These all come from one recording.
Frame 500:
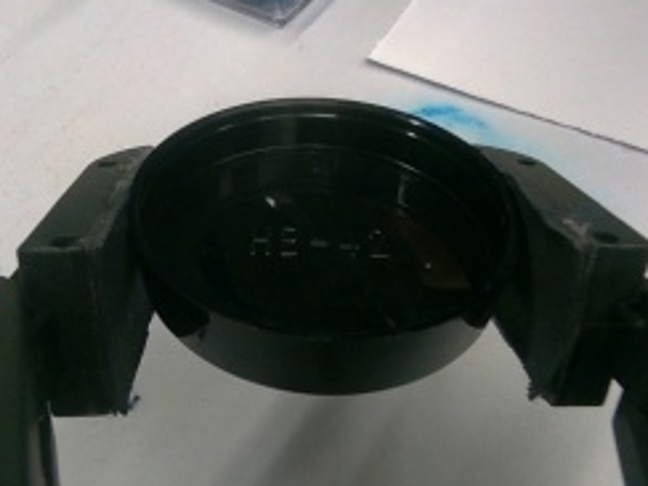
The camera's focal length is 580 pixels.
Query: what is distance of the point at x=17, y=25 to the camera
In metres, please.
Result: Approx. 0.21 meters.
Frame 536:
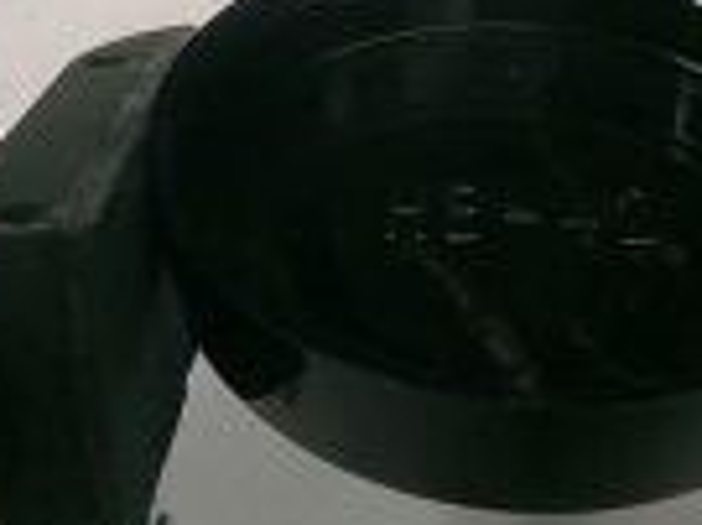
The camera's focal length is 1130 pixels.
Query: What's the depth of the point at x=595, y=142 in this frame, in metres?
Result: Approx. 0.10 meters.
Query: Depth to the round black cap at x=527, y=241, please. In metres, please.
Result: Approx. 0.10 meters.
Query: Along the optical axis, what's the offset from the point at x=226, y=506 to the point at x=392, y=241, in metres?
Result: Approx. -0.04 meters.
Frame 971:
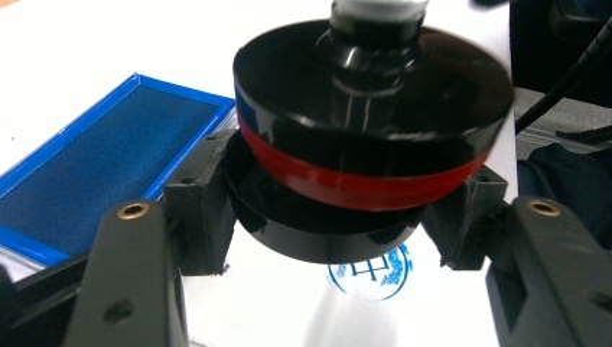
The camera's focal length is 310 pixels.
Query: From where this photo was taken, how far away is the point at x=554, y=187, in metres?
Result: Approx. 0.28 meters.
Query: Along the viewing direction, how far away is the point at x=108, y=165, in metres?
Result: Approx. 0.18 meters.
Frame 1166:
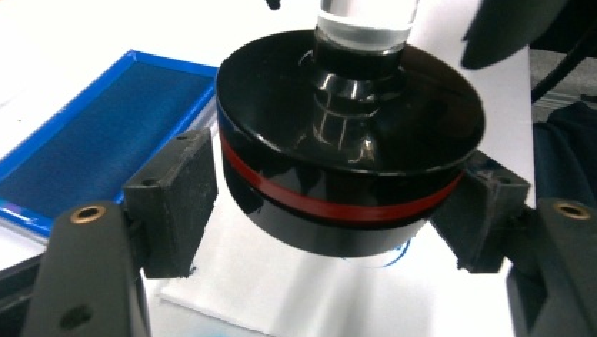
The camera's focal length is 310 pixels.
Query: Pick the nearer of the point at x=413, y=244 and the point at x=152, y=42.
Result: The point at x=413, y=244.
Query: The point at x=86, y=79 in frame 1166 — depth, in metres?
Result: Approx. 0.24 meters.
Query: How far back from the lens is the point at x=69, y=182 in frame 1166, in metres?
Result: Approx. 0.16 meters.
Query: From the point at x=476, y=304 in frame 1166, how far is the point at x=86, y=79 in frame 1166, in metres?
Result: Approx. 0.29 meters.
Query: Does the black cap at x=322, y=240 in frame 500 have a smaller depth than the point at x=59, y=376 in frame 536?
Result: No.
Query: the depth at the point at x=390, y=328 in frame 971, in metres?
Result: Approx. 0.14 meters.
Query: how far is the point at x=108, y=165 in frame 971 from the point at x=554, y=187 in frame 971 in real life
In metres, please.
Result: Approx. 0.35 meters.
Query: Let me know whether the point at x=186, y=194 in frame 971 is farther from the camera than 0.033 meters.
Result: Yes.
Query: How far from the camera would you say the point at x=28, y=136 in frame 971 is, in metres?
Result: Approx. 0.21 meters.
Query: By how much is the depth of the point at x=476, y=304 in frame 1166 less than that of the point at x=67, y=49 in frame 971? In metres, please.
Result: 0.15 meters.
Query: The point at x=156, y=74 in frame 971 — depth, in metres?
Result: Approx. 0.26 meters.
